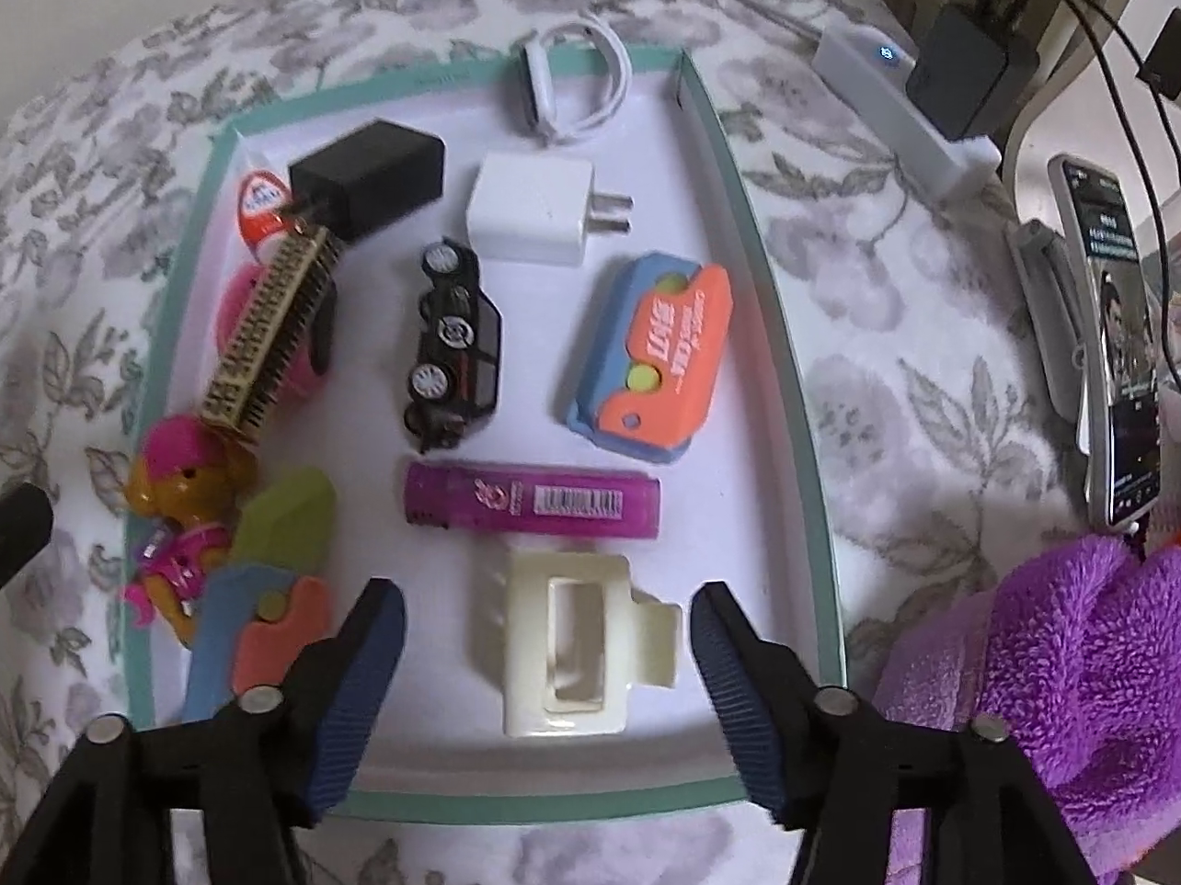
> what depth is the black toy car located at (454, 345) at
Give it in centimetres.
about 16.8 cm
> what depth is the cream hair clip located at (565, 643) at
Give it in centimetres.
about 14.7 cm
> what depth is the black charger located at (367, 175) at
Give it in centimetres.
about 17.9 cm
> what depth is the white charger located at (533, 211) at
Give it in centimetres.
about 18.5 cm
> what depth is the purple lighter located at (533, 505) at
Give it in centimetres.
about 17.0 cm
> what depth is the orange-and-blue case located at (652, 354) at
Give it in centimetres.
about 17.1 cm
